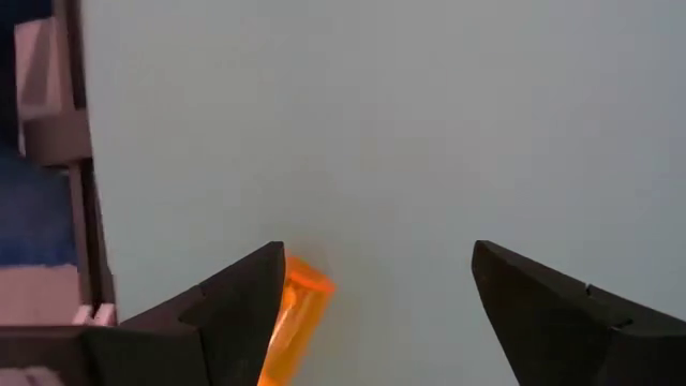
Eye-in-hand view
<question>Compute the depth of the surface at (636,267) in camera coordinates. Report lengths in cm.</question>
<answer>It's roughly 17.5 centimeters from the lens.</answer>
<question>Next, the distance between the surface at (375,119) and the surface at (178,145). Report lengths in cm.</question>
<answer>10.3 centimeters or so.</answer>
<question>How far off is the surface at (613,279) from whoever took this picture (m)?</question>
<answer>Depth: 0.175 meters.</answer>
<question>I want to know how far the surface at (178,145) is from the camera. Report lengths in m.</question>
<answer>That's 0.180 meters.</answer>
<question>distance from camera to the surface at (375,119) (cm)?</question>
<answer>I'd estimate 17.8 centimeters.</answer>
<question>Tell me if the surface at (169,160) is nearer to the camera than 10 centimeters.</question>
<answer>no</answer>
